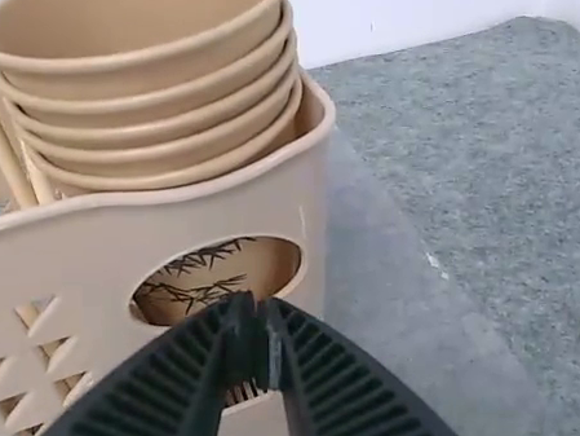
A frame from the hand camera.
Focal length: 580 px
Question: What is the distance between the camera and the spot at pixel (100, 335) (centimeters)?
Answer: It's roughly 16.0 cm from the lens.

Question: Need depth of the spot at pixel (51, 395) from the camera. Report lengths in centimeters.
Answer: 16.9 cm, roughly.

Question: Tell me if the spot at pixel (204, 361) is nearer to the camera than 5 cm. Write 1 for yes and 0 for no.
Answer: 0

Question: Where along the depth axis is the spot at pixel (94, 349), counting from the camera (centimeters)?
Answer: Its depth is about 16.4 cm.

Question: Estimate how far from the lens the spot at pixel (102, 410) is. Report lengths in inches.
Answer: 3.6 in from the camera.

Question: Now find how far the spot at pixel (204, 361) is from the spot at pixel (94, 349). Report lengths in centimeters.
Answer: The distance is about 6.9 cm.

